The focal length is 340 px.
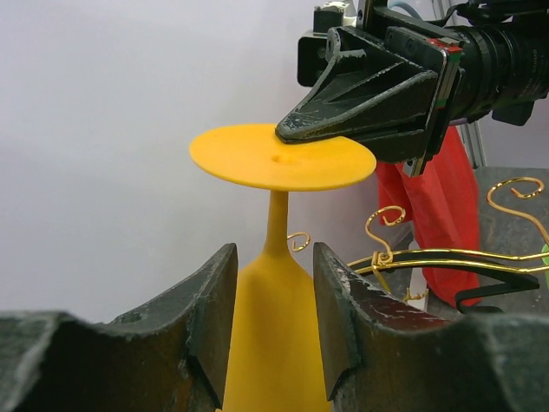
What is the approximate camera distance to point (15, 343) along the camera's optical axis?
33 mm

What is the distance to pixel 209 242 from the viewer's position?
0.546m

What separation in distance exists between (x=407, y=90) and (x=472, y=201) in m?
0.513

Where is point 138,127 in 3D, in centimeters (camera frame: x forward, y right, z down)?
(47.3, -19.0, -10.9)

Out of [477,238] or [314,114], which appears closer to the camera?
[314,114]

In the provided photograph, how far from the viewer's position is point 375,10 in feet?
0.694

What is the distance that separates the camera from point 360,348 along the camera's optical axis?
63mm

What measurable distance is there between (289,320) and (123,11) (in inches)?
18.60

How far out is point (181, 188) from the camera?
514 millimetres

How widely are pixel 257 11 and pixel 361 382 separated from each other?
23.10 inches

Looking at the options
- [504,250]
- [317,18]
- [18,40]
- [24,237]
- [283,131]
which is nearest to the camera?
[283,131]

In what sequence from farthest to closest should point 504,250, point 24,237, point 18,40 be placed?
1. point 504,250
2. point 24,237
3. point 18,40

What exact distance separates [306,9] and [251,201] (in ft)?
1.135

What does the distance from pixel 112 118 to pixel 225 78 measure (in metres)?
0.176

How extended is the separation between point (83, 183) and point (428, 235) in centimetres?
49.3

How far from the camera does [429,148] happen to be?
0.192 metres

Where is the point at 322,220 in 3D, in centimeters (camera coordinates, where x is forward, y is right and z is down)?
(65.1, 9.2, 2.8)

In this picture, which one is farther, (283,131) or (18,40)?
(18,40)

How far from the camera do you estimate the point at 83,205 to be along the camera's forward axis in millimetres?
455

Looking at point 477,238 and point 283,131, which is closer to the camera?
point 283,131

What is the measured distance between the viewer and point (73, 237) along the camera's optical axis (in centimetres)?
45.5

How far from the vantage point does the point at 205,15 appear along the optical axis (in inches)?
19.59

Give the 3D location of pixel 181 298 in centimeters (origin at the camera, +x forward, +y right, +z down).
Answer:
(8.7, -2.4, 2.4)
